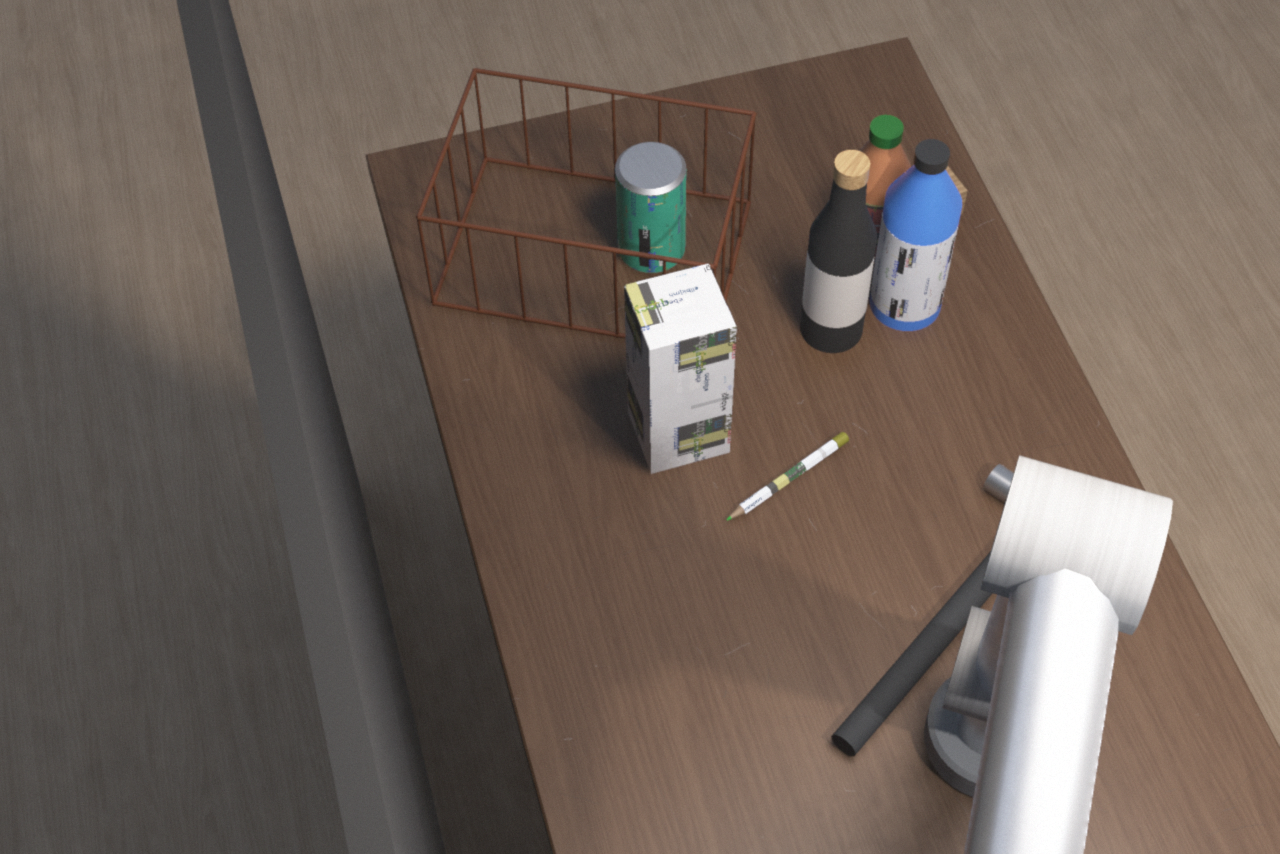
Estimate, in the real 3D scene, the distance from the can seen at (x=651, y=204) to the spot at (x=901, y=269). Approx. 0.24m
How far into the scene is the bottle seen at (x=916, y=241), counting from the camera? Approx. 1.58m
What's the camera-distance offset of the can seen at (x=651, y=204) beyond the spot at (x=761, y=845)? Approx. 0.23m
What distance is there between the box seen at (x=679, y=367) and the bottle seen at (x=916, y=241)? Approx. 0.26m
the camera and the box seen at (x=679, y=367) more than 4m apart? No
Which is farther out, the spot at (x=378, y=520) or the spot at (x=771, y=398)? The spot at (x=378, y=520)
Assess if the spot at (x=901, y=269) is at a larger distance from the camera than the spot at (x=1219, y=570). No
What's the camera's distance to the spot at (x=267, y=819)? Approx. 2.06m
